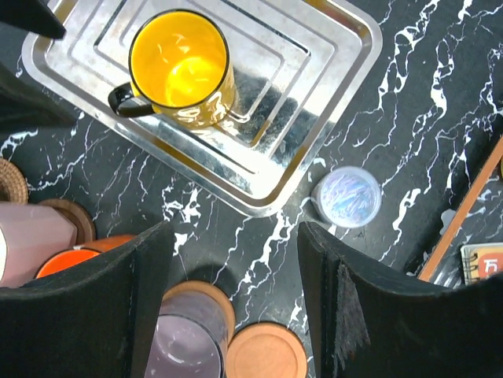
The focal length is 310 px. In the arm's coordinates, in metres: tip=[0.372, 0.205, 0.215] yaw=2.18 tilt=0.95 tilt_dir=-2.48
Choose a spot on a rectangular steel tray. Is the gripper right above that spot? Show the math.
Rectangular steel tray: pixel (302, 58)
Spot straight below the gripper: (252, 219)
Error right in the picture ≈ 0.057 m
Error up in the picture ≈ 0.181 m
Picture right, in the arm's axes = (cos(yaw), sin(yaw)) = (cos(2.18), sin(2.18)) = (-0.572, 0.820)
Picture up, in the arm's axes = (-sin(yaw), cos(yaw)) = (-0.820, -0.572)
Move = error right × picture right + error up × picture up = 0.057 × (-0.572, 0.820) + 0.181 × (-0.820, -0.572) = (-0.181, -0.057) m
Target = tip + move = (0.372, 0.205) + (-0.181, -0.057) = (0.191, 0.148) m
Length of the move = √((-0.181)² + (-0.057)²) = 0.190 m
Lined up (within 0.02 m)? 0.190 ≥ 0.02, so no
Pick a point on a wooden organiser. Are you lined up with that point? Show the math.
Wooden organiser: pixel (491, 163)
Spot straight below the gripper: (252, 219)
Error right in the picture ≈ 0.245 m
Error up in the picture ≈ 0.058 m
Picture right, in the arm's axes = (cos(yaw), sin(yaw)) = (cos(2.18), sin(2.18)) = (-0.572, 0.820)
Picture up, in the arm's axes = (-sin(yaw), cos(yaw)) = (-0.820, -0.572)
Move = error right × picture right + error up × picture up = 0.245 × (-0.572, 0.820) + 0.058 × (-0.820, -0.572) = (-0.188, 0.168) m
Target = tip + move = (0.372, 0.205) + (-0.188, 0.168) = (0.184, 0.373) m
Length of the move = √((-0.188)² + 0.168²) = 0.252 m
Lined up (within 0.02 m)? 0.252 ≥ 0.02, so no
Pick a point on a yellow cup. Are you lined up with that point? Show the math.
Yellow cup: pixel (181, 67)
Spot straight below the gripper: (252, 219)
Error right in the picture ≈ -0.078 m
Error up in the picture ≈ 0.165 m
Picture right, in the arm's axes = (cos(yaw), sin(yaw)) = (cos(2.18), sin(2.18)) = (-0.572, 0.820)
Picture up, in the arm's axes = (-sin(yaw), cos(yaw)) = (-0.820, -0.572)
Move = error right × picture right + error up × picture up = -0.078 × (-0.572, 0.820) + 0.165 × (-0.820, -0.572) = (-0.091, -0.158) m
Target = tip + move = (0.372, 0.205) + (-0.091, -0.158) = (0.281, 0.047) m
Length of the move = √((-0.091)² + (-0.158)²) = 0.182 m
Lined up (within 0.02 m)? 0.182 ≥ 0.02, so no
